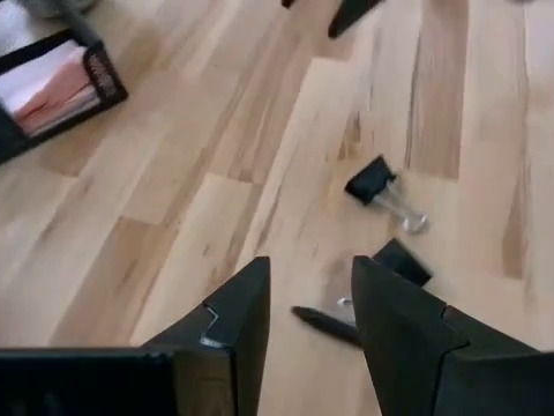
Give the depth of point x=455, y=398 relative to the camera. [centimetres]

5.5 centimetres

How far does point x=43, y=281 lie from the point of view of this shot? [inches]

9.4 inches

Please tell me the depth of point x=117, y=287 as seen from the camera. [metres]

0.236 metres

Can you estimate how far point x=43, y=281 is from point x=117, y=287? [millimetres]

48 millimetres

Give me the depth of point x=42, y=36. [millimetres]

347 millimetres

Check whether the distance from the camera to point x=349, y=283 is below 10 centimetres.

no

